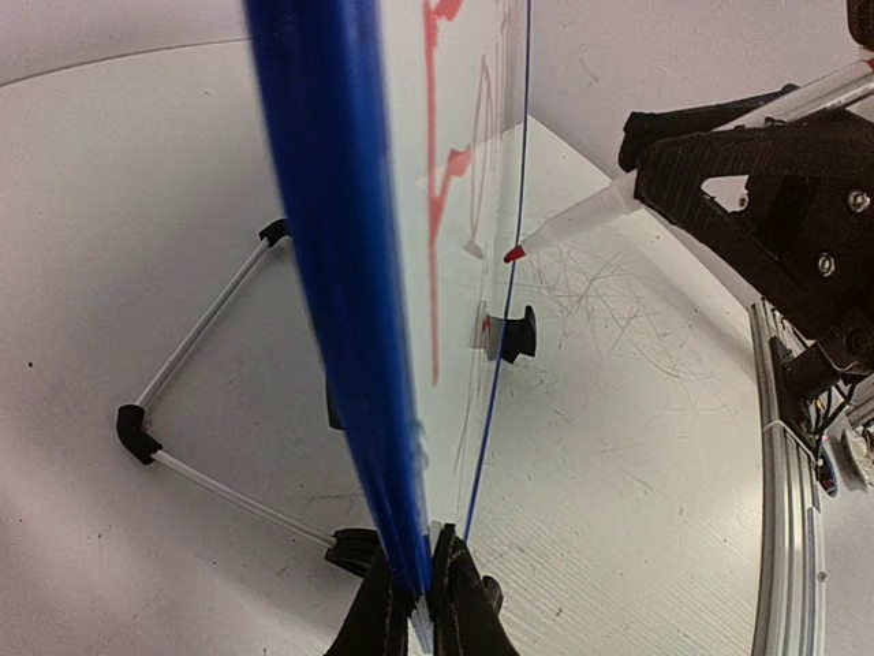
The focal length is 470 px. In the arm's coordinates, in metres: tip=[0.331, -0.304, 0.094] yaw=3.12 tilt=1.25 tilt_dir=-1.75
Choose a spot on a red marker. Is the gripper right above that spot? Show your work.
Red marker: at (587, 216)
Going straight down, the gripper lands at: (324, 605)
Offset right in the picture ≈ 0.025 m
Offset up in the picture ≈ 0.078 m
Picture right, in the arm's axes = (cos(yaw), sin(yaw)) = (cos(3.12), sin(3.12)) = (-1.000, 0.022)
Picture up, in the arm's axes = (-sin(yaw), cos(yaw)) = (-0.022, -1.000)
Move = offset right * picture right + offset up * picture up = 0.025 * (-1.000, 0.022) + 0.078 * (-0.022, -1.000) = (-0.027, -0.077) m
New position = tip + move = (0.331, -0.304) + (-0.027, -0.077) = (0.304, -0.381) m
Length of the move = sqrt((-0.027)^2 + (-0.077)^2) = 0.082 m
Lined up (within 0.02 m)? 0.082 >= 0.02, so no
